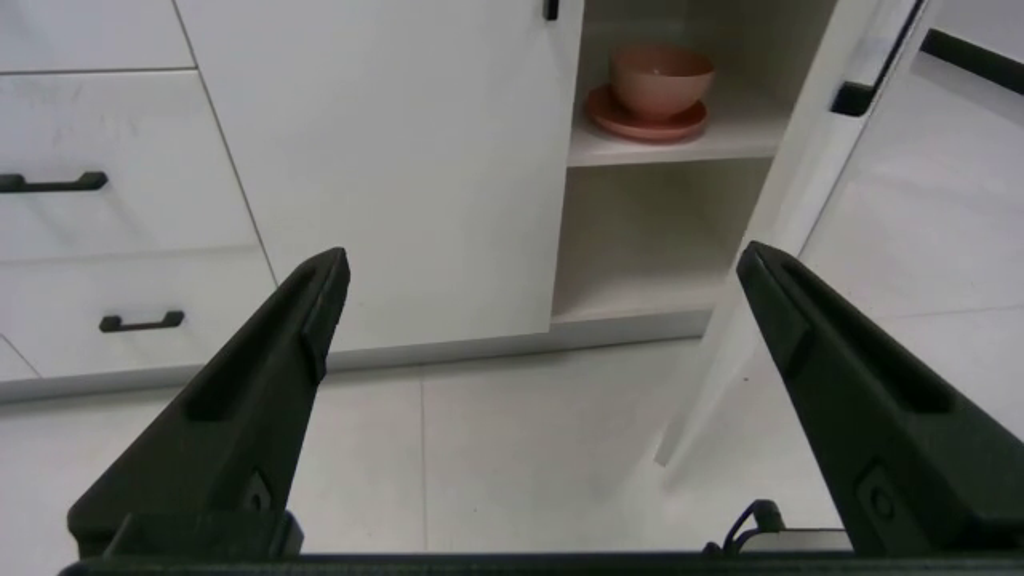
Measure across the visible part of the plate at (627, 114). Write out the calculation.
Physical size ~ 16.9 cm
Endpoints: (584, 107), (705, 128)
Size in the image = sqrt((705 - 584)**2 + (128 - 107)**2) = 123 px
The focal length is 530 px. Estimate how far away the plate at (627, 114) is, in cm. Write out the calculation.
Depth = focal length * physical size / size in the image = 530 * 16.9 / 123 = 72.8 cm
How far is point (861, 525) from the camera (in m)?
0.087
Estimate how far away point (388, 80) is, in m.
0.563
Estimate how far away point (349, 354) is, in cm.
86.5
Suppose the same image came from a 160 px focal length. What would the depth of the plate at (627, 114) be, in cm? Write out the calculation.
Depth = focal length * physical size / size in the image = 160 * 16.9 / 123 = 22.0 cm
